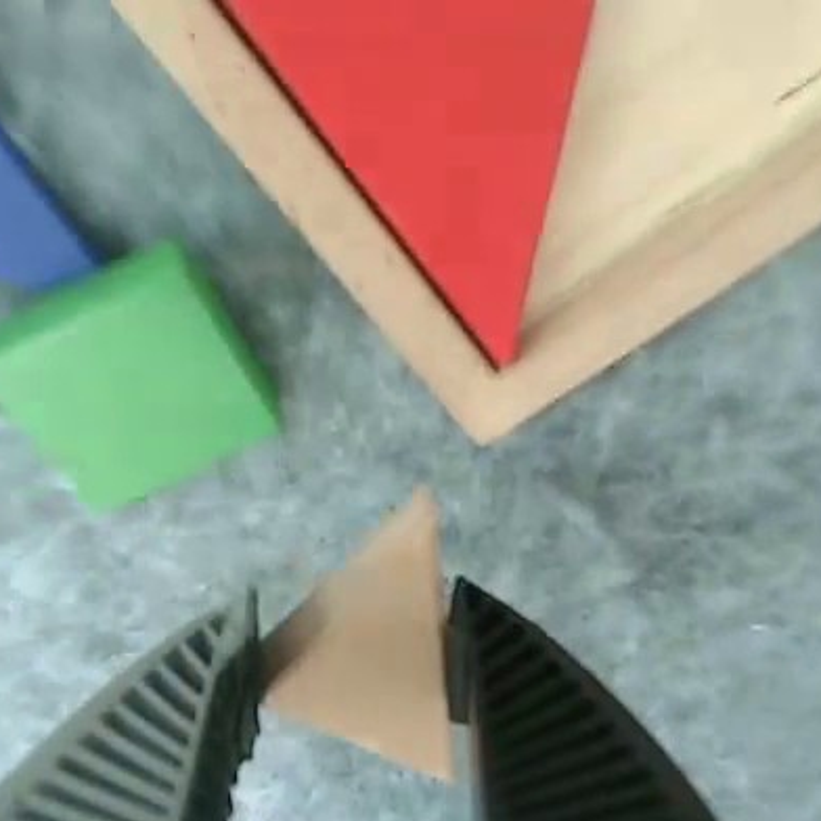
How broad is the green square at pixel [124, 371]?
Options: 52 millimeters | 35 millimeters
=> 35 millimeters
